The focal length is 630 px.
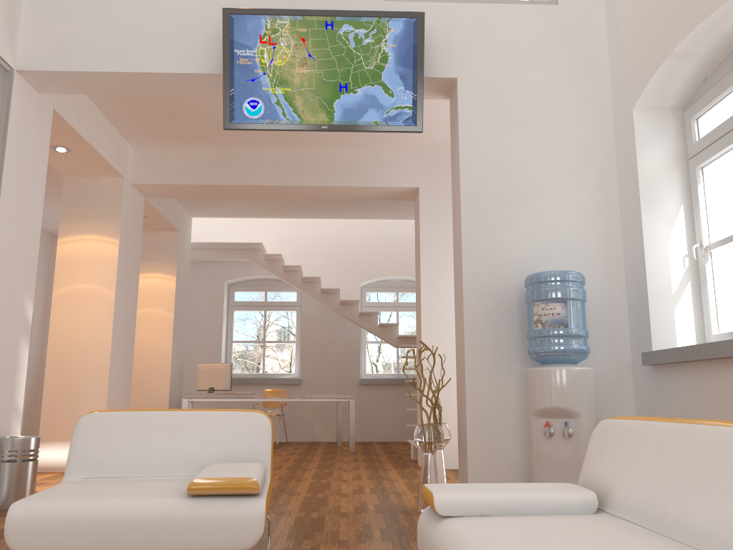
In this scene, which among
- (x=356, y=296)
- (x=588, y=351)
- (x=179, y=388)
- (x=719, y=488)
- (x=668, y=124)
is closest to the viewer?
(x=719, y=488)

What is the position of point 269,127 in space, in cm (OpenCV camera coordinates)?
(-67, -102, 440)

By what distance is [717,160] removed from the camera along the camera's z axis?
393 centimetres

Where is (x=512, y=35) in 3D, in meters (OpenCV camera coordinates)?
(1.08, -1.76, 4.67)

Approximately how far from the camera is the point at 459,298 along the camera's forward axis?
4.45 meters

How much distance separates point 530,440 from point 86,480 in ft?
8.12

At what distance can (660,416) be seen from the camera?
12.6ft

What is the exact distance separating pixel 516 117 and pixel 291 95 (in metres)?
1.60

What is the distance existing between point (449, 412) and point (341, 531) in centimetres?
325

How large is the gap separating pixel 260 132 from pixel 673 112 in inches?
153

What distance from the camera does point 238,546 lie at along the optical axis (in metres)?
2.31

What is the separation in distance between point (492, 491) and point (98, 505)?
141cm

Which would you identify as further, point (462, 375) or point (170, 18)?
point (170, 18)

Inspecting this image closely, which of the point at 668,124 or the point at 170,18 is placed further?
the point at 170,18

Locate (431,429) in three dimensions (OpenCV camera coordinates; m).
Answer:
(0.42, 1.00, 4.10)

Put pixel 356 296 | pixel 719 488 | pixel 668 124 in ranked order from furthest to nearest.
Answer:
pixel 356 296, pixel 668 124, pixel 719 488

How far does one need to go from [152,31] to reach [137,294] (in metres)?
3.40

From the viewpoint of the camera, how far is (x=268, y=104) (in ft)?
14.4

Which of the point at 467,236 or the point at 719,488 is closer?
the point at 719,488

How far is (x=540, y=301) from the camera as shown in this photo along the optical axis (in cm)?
392

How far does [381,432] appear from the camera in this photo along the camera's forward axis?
33.9ft

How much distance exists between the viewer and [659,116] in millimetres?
4254

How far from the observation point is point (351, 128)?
14.5 feet
